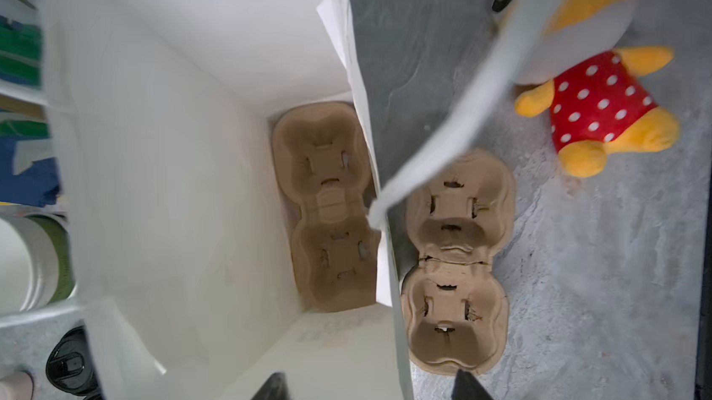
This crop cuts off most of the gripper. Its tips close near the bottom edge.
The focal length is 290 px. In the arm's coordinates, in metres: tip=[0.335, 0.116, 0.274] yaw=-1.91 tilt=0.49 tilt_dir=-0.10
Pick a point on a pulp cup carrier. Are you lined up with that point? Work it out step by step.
Pulp cup carrier: pixel (324, 205)
Spot straight below the gripper: (392, 270)
Error right in the picture ≈ -0.076 m
Error up in the picture ≈ 0.074 m
Picture right, in the arm's axes = (cos(yaw), sin(yaw)) = (cos(-1.91), sin(-1.91)) = (-0.333, -0.943)
Picture up, in the arm's axes = (-sin(yaw), cos(yaw)) = (0.943, -0.333)
Move = error right · picture right + error up · picture up = -0.076 · (-0.333, -0.943) + 0.074 · (0.943, -0.333) = (0.095, 0.047) m
Goal = tip + move = (0.335, 0.116) + (0.095, 0.047) = (0.430, 0.163) m
Length of the move = √(0.095² + 0.047²) = 0.106 m
Lined up (within 0.02 m)? 0.106 ≥ 0.02, so no
